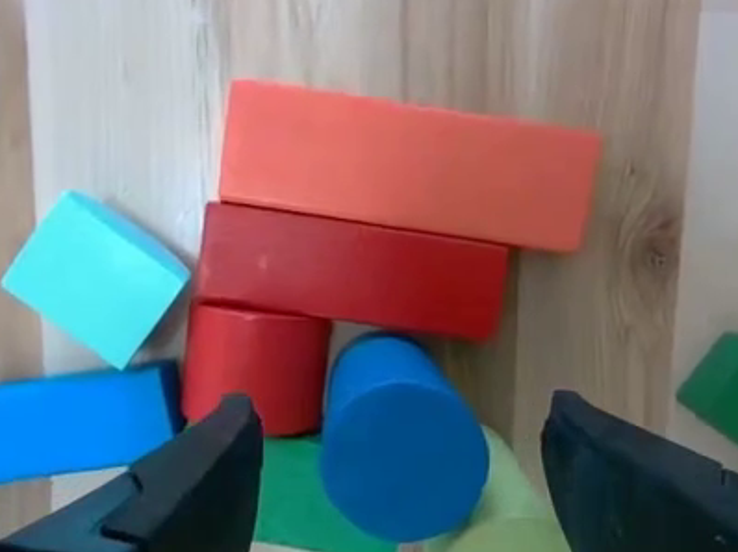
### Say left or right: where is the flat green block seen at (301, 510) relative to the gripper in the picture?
left

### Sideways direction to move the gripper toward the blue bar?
left

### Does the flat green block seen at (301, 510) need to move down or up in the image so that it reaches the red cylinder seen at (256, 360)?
up

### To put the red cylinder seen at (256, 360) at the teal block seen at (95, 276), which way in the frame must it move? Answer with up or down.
up

